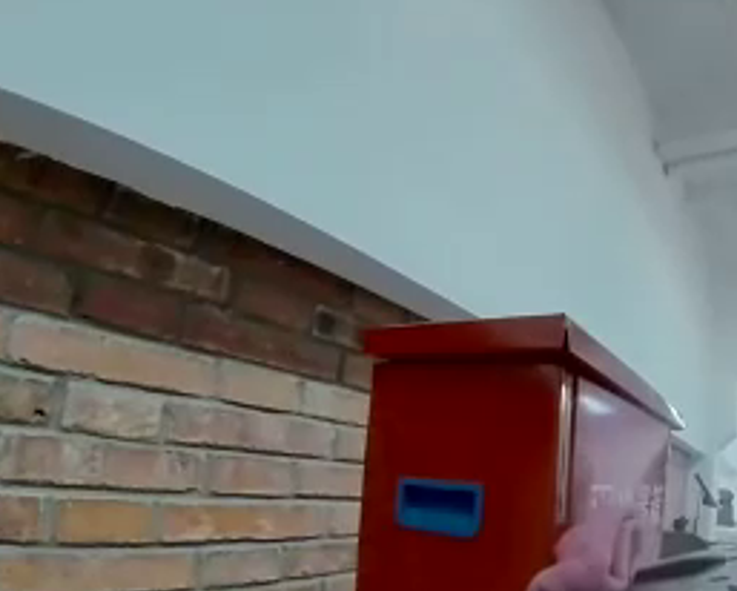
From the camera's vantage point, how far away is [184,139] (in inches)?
17.30

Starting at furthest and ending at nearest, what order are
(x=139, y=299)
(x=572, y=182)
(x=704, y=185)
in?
(x=704, y=185)
(x=572, y=182)
(x=139, y=299)

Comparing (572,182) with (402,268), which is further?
(572,182)

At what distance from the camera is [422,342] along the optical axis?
0.327 meters

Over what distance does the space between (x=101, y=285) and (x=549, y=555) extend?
0.519 meters

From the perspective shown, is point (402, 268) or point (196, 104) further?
point (402, 268)

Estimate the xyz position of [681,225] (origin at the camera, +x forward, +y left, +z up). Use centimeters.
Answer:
(219.5, -176.7, 52.5)

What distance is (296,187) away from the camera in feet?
1.700

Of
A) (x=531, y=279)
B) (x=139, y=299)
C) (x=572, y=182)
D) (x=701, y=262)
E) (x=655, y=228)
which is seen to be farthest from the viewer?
(x=701, y=262)

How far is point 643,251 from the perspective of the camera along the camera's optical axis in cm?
151.6

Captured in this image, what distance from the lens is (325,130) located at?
0.557m

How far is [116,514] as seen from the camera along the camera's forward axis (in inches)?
16.98

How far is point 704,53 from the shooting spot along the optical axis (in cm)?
166.7

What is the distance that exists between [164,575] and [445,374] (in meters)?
0.418

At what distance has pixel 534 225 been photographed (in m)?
0.898

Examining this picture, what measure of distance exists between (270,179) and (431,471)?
0.357 m

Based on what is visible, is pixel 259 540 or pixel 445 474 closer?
pixel 445 474

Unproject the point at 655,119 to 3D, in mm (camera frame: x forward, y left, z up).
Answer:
(2033, -1427, 1041)

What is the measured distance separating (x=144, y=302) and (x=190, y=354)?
0.080 meters

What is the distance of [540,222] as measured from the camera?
3.007 feet

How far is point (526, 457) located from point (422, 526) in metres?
0.095

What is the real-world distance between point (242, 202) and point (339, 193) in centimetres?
11.9

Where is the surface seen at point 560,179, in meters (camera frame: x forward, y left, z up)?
(1.030, -0.452, 0.307)
